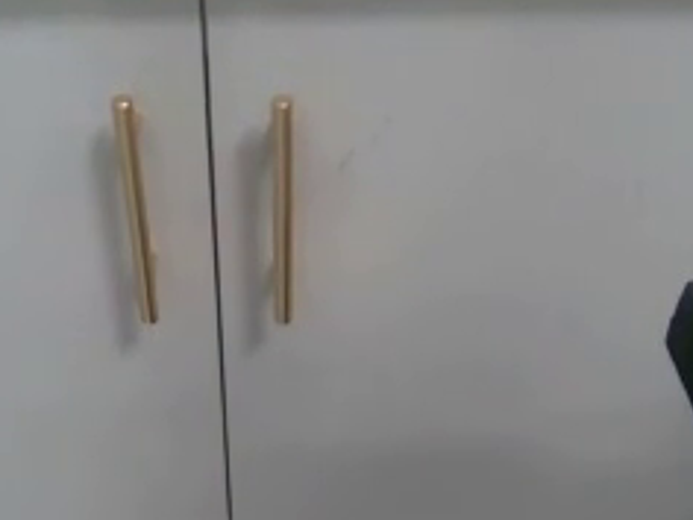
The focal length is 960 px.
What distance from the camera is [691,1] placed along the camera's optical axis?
1.693 feet

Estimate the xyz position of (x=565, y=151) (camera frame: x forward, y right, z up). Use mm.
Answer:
(567, 122, 60)

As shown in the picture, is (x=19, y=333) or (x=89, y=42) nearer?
(x=89, y=42)

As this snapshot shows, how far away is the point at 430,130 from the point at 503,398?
231mm

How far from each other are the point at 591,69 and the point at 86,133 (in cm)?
27.5

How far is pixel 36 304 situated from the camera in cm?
60.4

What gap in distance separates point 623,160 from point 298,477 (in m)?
0.337

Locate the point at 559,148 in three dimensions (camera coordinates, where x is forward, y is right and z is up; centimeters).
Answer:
(56.5, 11.8, 6.1)

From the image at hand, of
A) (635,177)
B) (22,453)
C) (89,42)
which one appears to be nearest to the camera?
(89,42)

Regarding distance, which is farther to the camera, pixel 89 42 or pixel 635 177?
pixel 635 177

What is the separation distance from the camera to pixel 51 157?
1.771ft

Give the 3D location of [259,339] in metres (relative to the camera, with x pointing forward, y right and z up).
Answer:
(0.642, -0.060, -0.054)

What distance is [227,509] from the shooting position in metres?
0.755

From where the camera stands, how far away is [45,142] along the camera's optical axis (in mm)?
534

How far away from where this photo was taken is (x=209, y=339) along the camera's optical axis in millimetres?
638

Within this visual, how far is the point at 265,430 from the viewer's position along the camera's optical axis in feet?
2.295

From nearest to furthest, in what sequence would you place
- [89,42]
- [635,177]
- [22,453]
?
[89,42] → [635,177] → [22,453]

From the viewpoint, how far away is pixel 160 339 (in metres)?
0.634

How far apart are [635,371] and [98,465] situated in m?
0.398

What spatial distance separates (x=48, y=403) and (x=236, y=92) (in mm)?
280

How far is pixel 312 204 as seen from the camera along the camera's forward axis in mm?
577

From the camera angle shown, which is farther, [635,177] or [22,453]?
[22,453]

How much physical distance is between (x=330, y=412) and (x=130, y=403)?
0.472 ft
